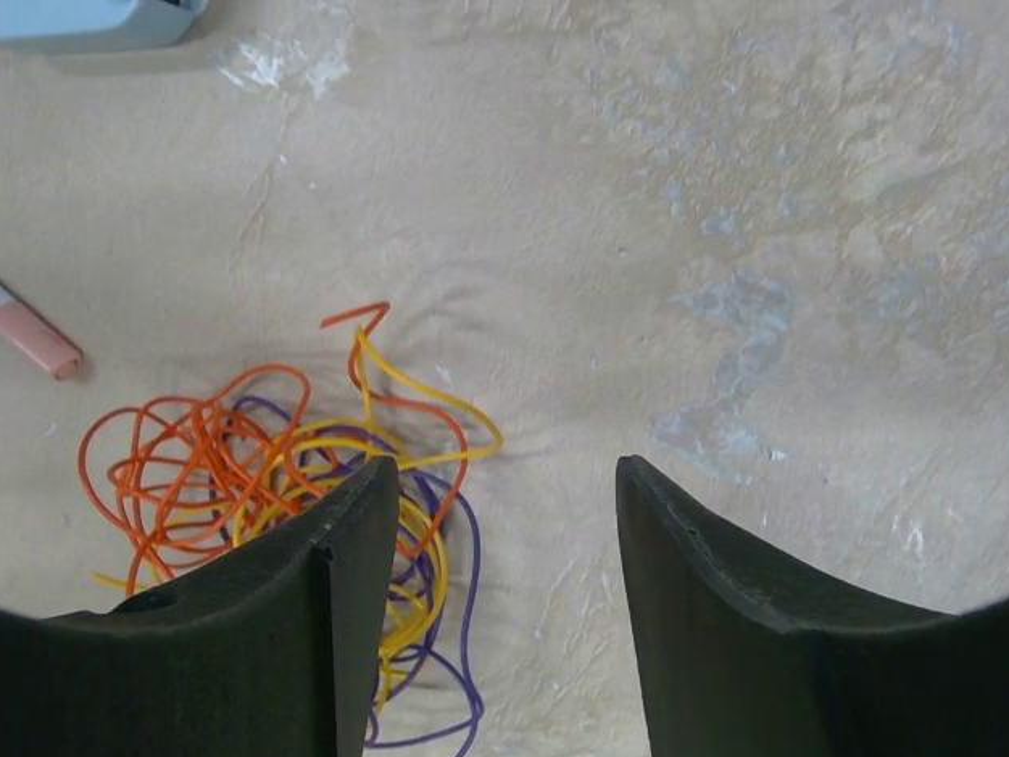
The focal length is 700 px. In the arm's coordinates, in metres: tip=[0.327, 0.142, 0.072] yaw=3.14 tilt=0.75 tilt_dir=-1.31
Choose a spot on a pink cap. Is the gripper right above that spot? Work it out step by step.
Pink cap: pixel (18, 322)
Where the gripper would land: (557, 412)
Gap right in the picture ≈ -0.186 m
Gap up in the picture ≈ 0.026 m
Picture right, in the arm's axes = (cos(yaw), sin(yaw)) = (cos(3.14), sin(3.14)) = (-1.000, 0.002)
Picture up, in the arm's axes = (-sin(yaw), cos(yaw)) = (-0.002, -1.000)
Move = gap right × picture right + gap up × picture up = -0.186 × (-1.000, 0.002) + 0.026 × (-0.002, -1.000) = (0.186, -0.026) m
New position = tip + move = (0.327, 0.142) + (0.186, -0.026) = (0.513, 0.116) m
Length of the move = √(0.186² + (-0.026)²) = 0.188 m
Lined up (within 0.02 m)? 0.188 ≥ 0.02, so no
